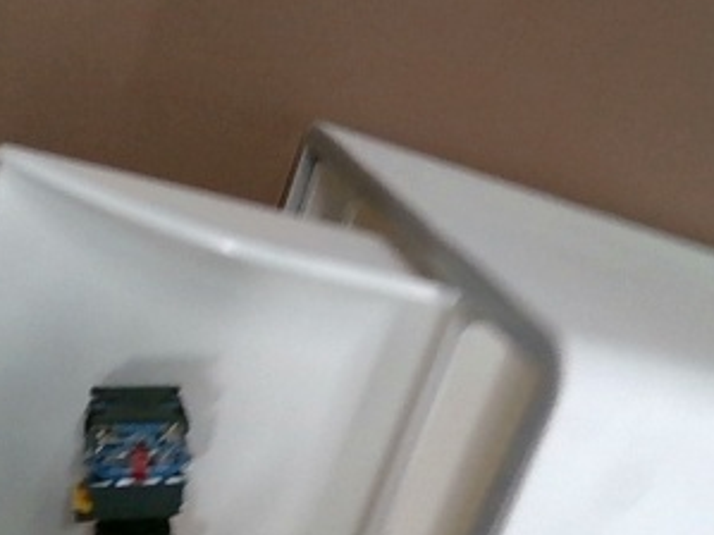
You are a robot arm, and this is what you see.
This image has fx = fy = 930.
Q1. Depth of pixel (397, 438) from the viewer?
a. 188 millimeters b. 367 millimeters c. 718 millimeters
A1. b.

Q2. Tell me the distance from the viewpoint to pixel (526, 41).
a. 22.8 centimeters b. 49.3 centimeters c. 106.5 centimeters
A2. b.

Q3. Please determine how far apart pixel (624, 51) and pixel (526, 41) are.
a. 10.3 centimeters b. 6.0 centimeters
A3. b.

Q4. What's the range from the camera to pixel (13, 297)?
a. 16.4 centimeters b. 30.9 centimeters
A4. b.

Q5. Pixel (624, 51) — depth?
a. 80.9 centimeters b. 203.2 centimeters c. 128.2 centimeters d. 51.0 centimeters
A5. d.

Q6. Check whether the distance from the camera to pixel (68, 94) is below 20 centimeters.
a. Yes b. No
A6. b.

